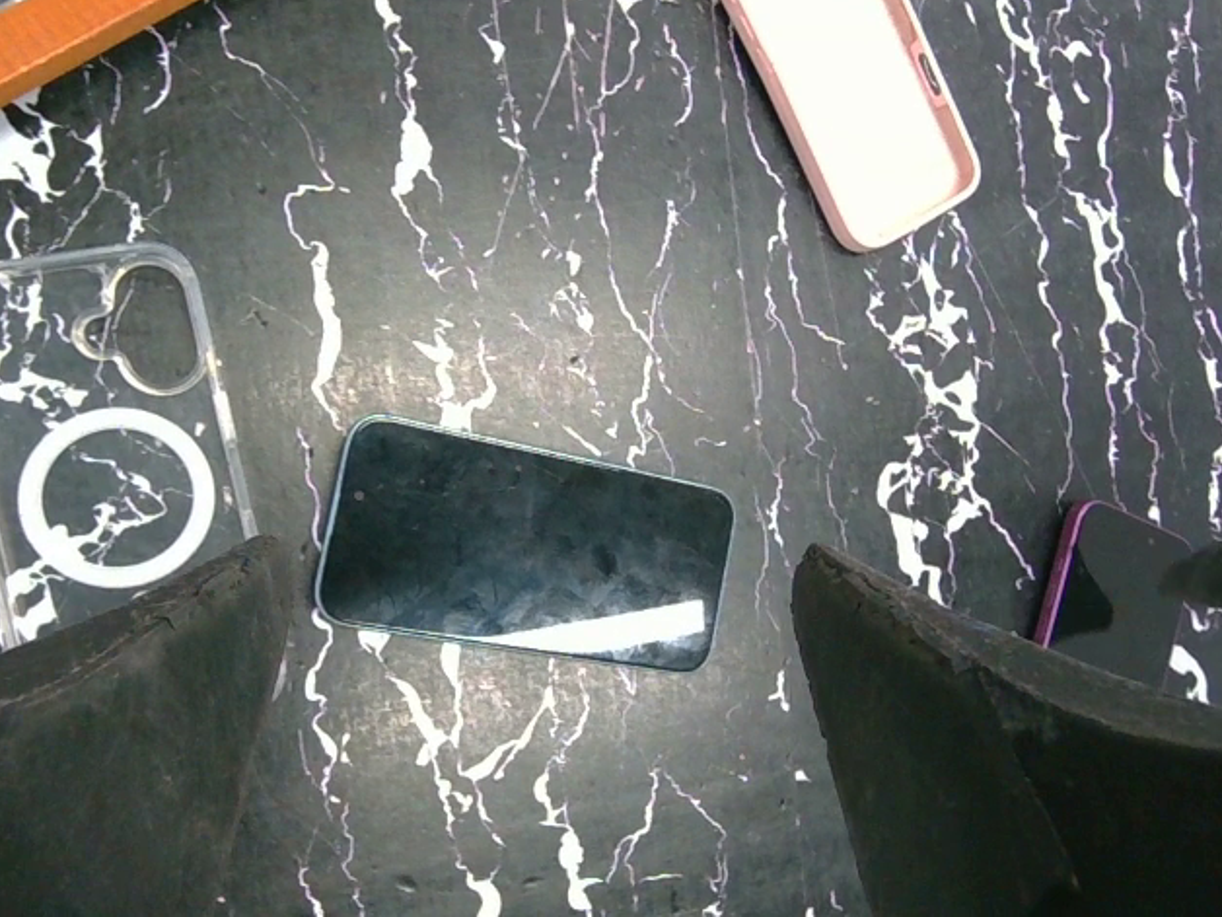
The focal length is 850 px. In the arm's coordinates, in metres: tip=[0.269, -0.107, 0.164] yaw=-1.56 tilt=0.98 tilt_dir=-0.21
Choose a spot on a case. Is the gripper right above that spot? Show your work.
Case: at (96, 439)
Where the gripper would land: (416, 540)
Offset right in the picture ≈ -0.100 m
Offset up in the picture ≈ 0.032 m
Picture right, in the arm's axes = (cos(yaw), sin(yaw)) = (cos(-1.56), sin(-1.56)) = (0.011, -1.000)
Picture up, in the arm's axes = (-sin(yaw), cos(yaw)) = (1.000, 0.011)
Move = offset right × picture right + offset up × picture up = -0.100 × (0.011, -1.000) + 0.032 × (1.000, 0.011) = (0.031, 0.100) m
Goal = tip + move = (0.269, -0.107) + (0.031, 0.100) = (0.300, -0.007) m
Distance to move = √(0.031² + 0.100²) = 0.105 m
Lined up (within 0.02 m)? 0.105 ≥ 0.02, so no
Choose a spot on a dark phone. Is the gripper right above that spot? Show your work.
Dark phone: at (1110, 620)
Where the gripper would land: (416, 540)
Offset right in the picture ≈ 0.317 m
Offset up in the picture ≈ -0.039 m
Picture right, in the arm's axes = (cos(yaw), sin(yaw)) = (cos(-1.56), sin(-1.56)) = (0.011, -1.000)
Picture up, in the arm's axes = (-sin(yaw), cos(yaw)) = (1.000, 0.011)
Move = offset right × picture right + offset up × picture up = 0.317 × (0.011, -1.000) + (-0.039) × (1.000, 0.011) = (-0.036, -0.317) m
Goal = tip + move = (0.269, -0.107) + (-0.036, -0.317) = (0.233, -0.424) m
Distance to move = √((-0.036)² + (-0.317)²) = 0.319 m
Lined up (within 0.02 m)? 0.319 ≥ 0.02, so no
